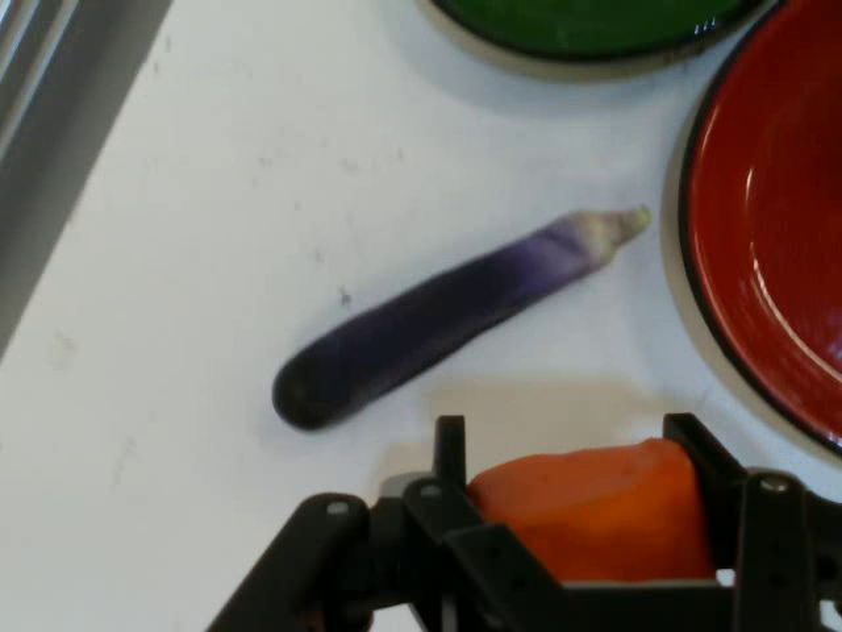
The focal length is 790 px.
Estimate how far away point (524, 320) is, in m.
0.40
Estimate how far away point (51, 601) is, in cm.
46.0
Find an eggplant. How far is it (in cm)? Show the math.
Location: (434, 323)
Edge pixels: (277, 410), (615, 211)
Size in the image = sqrt((615 - 277)**2 + (410 - 211)**2) = 392 px
Physical size ~ 19.1 cm
Distance from the camera = focal length * physical size / size in the image = 790 * 19.1 / 392 = 38.5 cm
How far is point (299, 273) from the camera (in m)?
0.44
